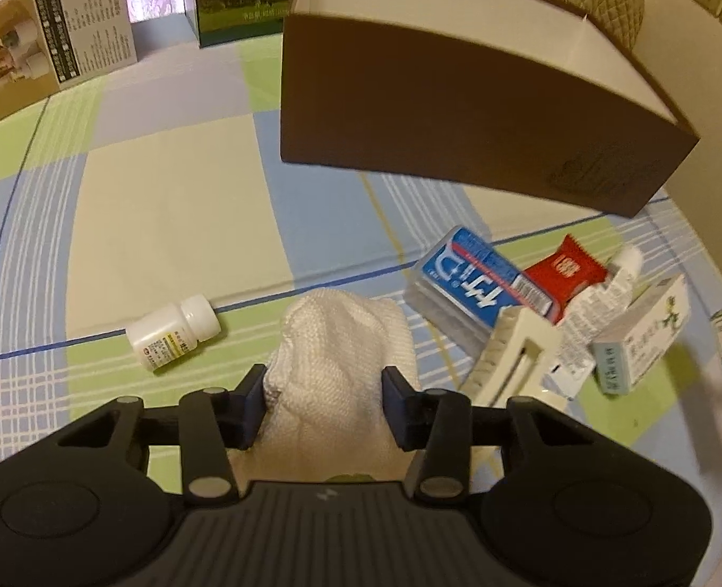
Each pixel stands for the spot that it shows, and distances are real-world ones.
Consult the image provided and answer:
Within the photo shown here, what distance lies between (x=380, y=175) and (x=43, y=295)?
0.256 meters

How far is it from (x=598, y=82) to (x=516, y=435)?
0.458 metres

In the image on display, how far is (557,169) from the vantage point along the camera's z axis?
27.7 cm

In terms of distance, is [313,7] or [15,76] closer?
[15,76]

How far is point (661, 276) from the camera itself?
295 mm

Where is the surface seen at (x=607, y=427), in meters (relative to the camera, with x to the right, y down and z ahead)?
(0.167, 0.090, 0.217)

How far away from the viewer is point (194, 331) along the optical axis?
19.1 cm

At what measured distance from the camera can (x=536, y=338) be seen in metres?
0.178

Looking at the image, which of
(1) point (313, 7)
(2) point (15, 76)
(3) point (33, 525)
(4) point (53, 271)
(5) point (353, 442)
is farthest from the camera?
(1) point (313, 7)

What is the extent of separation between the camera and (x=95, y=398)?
0.582 ft

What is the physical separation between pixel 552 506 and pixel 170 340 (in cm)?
18.2

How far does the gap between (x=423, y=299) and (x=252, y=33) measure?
1.187ft

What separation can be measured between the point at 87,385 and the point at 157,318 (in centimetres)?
6.3

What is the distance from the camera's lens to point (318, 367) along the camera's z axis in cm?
12.7

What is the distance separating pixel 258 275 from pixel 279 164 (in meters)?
0.096

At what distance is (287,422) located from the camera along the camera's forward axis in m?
0.122

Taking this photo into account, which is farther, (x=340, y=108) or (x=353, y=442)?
(x=340, y=108)

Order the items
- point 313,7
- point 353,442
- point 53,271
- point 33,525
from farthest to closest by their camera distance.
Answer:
point 313,7 > point 53,271 > point 353,442 > point 33,525

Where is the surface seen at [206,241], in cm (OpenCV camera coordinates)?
(-9.8, -3.3, 23.7)

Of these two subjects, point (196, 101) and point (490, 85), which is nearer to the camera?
point (490, 85)

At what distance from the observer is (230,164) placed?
0.888 ft

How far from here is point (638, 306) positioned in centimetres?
23.6

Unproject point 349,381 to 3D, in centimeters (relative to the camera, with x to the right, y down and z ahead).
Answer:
(-0.4, 2.9, 13.0)
